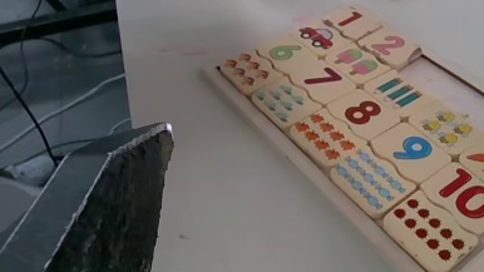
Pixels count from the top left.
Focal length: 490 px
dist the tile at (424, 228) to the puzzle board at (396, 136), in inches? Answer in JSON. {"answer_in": 2.3}
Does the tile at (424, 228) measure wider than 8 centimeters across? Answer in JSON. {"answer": false}
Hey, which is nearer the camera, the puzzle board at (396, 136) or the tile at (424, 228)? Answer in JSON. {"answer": "tile"}
